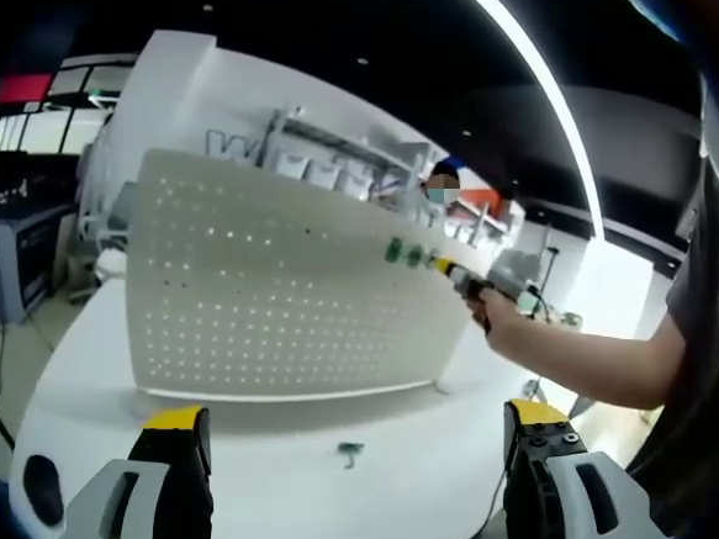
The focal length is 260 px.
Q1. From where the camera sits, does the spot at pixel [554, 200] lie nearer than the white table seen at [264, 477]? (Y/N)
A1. N

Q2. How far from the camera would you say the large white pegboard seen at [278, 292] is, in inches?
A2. Roughly 14.3 in.

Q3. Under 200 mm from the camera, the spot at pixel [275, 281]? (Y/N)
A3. N

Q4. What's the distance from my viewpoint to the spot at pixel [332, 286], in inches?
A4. The spot at pixel [332, 286] sits about 15.9 in away.

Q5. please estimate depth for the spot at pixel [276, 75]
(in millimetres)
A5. It's 2137 mm away.

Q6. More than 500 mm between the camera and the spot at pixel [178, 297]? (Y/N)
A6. N

